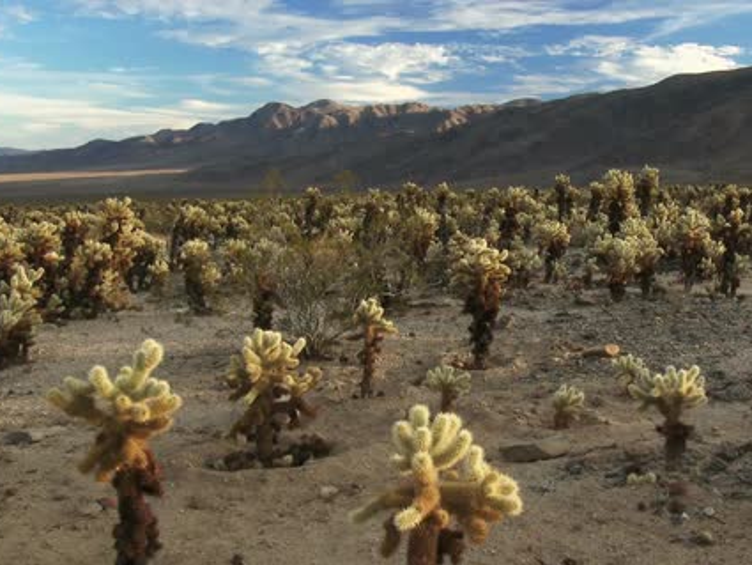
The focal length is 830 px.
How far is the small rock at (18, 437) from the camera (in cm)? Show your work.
Endpoints: (4, 441), (37, 439)
Actual size ≈ 34.2 cm
Size in the image = sqrt((37 - 4)^2 + (441 - 439)^2) = 33 px
Distance from the camera = focal length * actual size / size in the image = 830 * 34.2 / 33 = 860.2 cm
